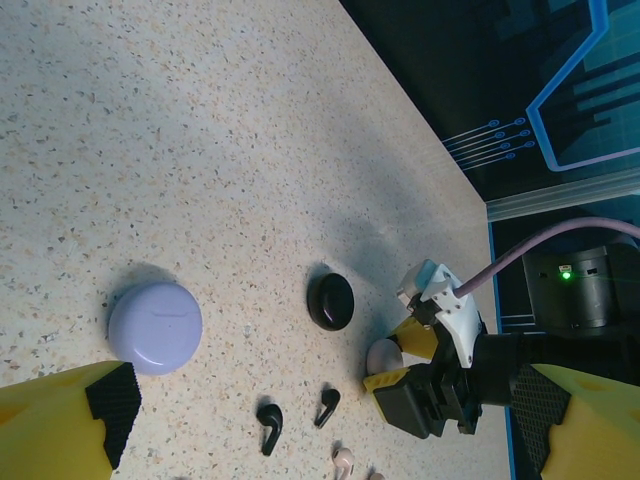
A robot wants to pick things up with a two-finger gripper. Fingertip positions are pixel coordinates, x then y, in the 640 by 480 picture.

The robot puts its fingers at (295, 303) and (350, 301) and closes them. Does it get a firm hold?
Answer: Yes

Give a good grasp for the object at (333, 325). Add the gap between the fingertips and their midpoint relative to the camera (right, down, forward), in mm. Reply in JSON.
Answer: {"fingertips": [[320, 262], [329, 343]], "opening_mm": 70, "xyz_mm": [5, 54, 337]}

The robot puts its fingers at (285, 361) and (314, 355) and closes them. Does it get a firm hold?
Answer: No

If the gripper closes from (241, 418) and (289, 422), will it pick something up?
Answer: Yes

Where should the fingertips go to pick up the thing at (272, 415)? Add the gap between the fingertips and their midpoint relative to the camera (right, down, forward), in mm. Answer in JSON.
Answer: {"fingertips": [[238, 436], [292, 409]], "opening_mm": 52, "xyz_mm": [-36, 125, 265]}

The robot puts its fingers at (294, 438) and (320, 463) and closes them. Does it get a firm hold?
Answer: No

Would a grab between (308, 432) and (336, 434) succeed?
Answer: No

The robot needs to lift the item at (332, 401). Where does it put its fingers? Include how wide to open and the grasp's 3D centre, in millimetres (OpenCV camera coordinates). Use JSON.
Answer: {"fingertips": [[313, 400], [334, 416]], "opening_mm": 31, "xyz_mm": [4, 137, 314]}

